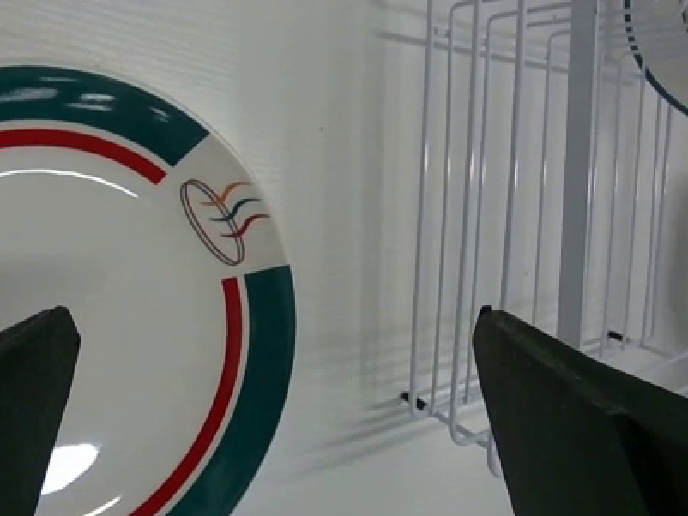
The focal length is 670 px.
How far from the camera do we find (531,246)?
1.434ft

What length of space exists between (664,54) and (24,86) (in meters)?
0.419

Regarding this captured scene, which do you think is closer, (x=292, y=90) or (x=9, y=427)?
(x=9, y=427)

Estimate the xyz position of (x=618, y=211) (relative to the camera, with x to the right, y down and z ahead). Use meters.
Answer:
(0.205, -0.035, 0.515)

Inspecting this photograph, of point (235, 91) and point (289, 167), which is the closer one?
point (235, 91)

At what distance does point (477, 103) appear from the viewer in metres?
0.386

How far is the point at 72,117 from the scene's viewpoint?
0.730ft

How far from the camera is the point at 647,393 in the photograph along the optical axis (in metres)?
0.097

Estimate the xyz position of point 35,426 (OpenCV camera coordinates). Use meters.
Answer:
(-0.058, 0.032, 0.123)

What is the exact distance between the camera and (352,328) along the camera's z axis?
13.31 inches

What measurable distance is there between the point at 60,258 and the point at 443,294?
217 millimetres

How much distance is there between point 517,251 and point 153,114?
0.865 feet

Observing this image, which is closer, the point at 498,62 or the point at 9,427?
the point at 9,427

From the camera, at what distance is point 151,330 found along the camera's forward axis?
0.856 feet

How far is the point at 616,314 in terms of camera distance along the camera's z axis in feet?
1.739

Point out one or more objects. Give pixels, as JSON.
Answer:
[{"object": "white wire rack", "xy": [570, 172]}]

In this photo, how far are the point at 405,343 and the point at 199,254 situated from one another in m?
0.140

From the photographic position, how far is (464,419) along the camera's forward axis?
0.409 metres
